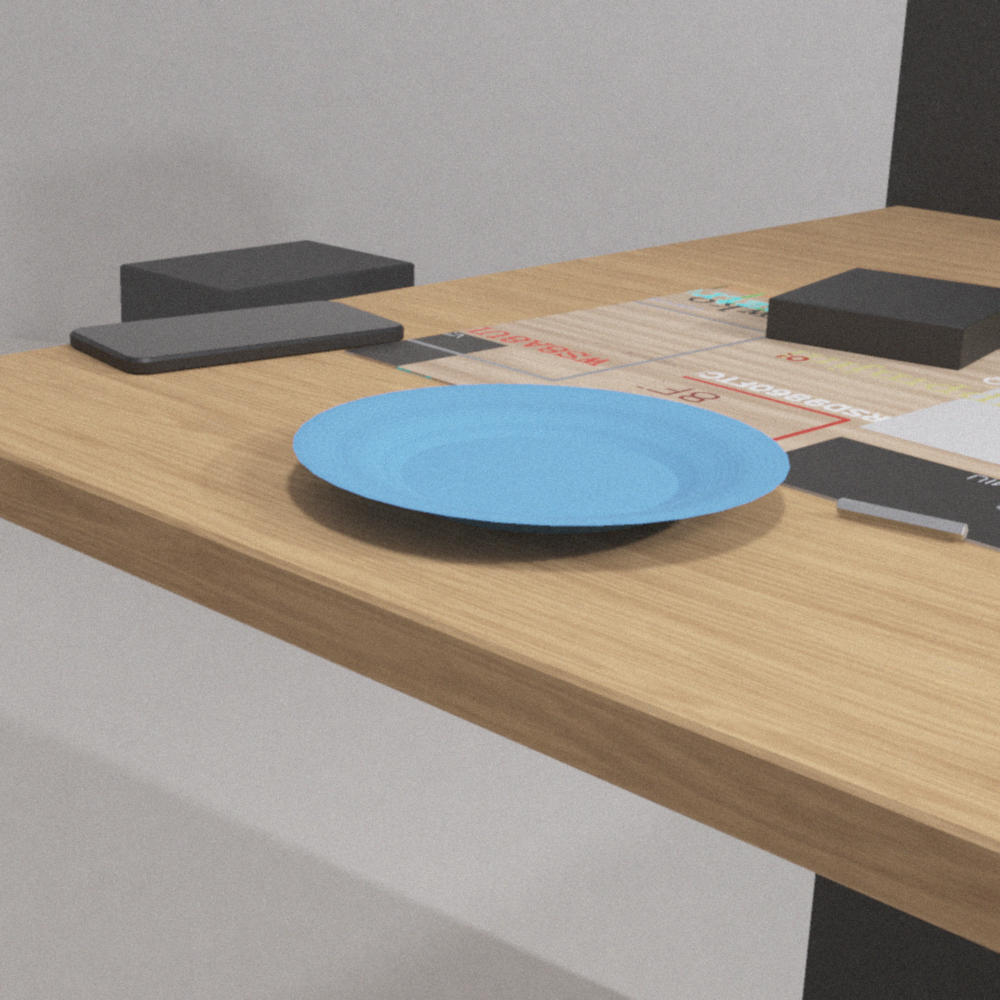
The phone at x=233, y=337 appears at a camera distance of 0.849 m.
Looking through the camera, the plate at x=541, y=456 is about 0.690 m away.
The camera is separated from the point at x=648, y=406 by 0.729 m.
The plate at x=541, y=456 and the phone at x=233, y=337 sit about 0.222 m from each other.
